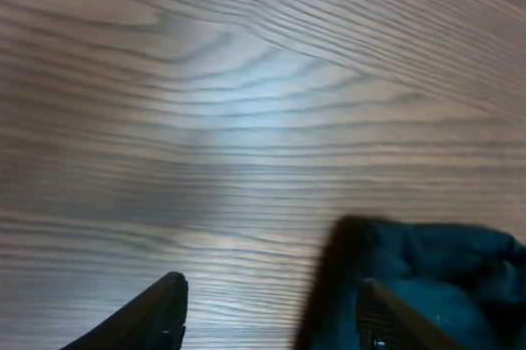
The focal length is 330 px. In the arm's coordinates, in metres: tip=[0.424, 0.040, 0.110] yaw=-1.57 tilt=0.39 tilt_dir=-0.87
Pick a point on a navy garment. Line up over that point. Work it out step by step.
Navy garment: pixel (505, 300)
Spot straight below the gripper: (217, 191)
Gap right in the picture ≈ 0.198 m
Gap up in the picture ≈ -0.082 m
Picture right, in the arm's axes = (cos(yaw), sin(yaw)) = (cos(-1.57), sin(-1.57)) = (0.001, -1.000)
Picture up, in the arm's axes = (-sin(yaw), cos(yaw)) = (1.000, 0.001)
Move = gap right * picture right + gap up * picture up = 0.198 * (0.001, -1.000) + (-0.082) * (1.000, 0.001) = (-0.082, -0.198) m
Goal = tip + move = (0.424, 0.040) + (-0.082, -0.198) = (0.342, -0.158) m
Length of the move = sqrt((-0.082)^2 + (-0.198)^2) = 0.214 m
Lined up to begin with (within 0.02 m)? 0.214 >= 0.02, so no
